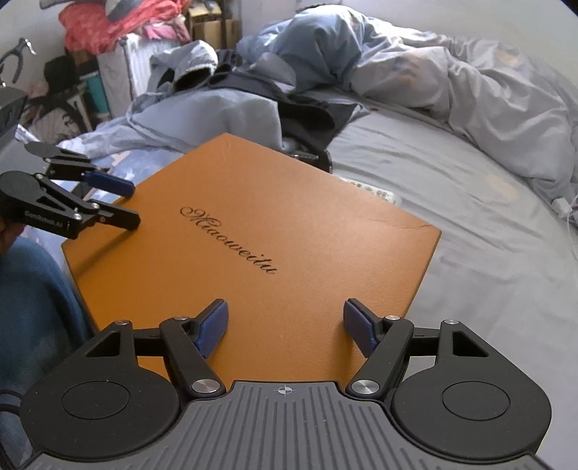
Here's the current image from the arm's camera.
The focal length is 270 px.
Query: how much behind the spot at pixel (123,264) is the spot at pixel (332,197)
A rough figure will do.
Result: 5 cm
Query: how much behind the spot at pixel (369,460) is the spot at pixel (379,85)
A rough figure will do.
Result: 66 cm
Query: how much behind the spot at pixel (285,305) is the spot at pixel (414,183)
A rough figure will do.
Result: 32 cm
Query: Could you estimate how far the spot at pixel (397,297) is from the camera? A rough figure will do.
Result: 15 cm
